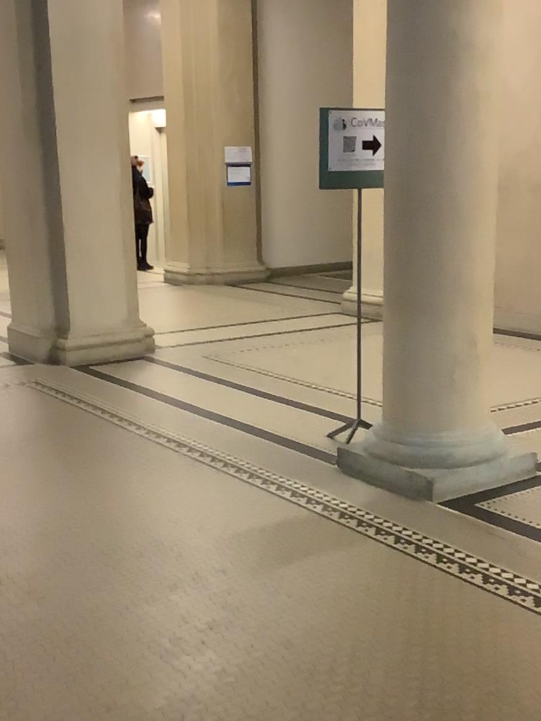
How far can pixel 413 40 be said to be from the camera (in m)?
4.53

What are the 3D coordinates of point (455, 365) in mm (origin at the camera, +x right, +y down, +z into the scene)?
(882, 26, 4751)

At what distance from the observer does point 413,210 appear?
4731 millimetres

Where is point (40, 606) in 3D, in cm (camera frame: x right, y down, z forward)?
(-81, 87, 355)

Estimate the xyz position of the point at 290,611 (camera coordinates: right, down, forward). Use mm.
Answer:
(71, 879, 3494)

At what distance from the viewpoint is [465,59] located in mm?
4471

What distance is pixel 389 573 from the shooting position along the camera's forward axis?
380cm

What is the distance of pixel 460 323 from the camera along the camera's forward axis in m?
4.71

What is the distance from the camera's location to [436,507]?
4.50m

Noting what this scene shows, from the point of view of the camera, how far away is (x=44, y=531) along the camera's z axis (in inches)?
168

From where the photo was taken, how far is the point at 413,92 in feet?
15.0

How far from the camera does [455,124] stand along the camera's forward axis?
4509 mm
